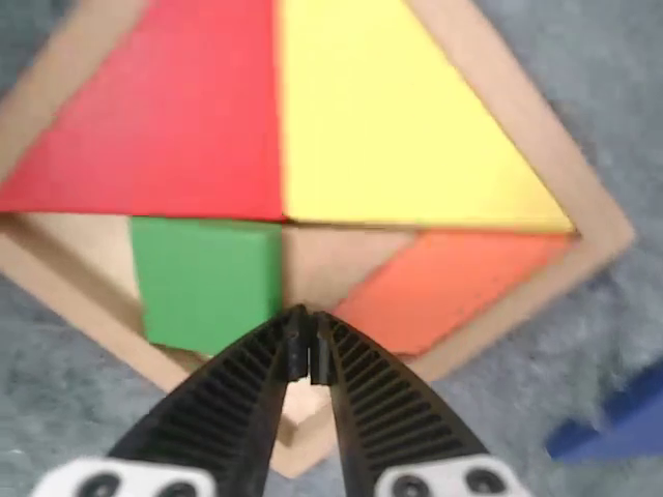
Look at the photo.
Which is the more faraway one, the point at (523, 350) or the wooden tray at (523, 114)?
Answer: point at (523, 350)
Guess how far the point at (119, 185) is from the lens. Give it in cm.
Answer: 10.4
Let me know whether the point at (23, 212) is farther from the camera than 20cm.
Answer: no
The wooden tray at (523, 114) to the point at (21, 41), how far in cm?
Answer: 11.2
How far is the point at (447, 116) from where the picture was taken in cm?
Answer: 10.1
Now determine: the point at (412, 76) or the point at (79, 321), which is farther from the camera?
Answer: point at (79, 321)
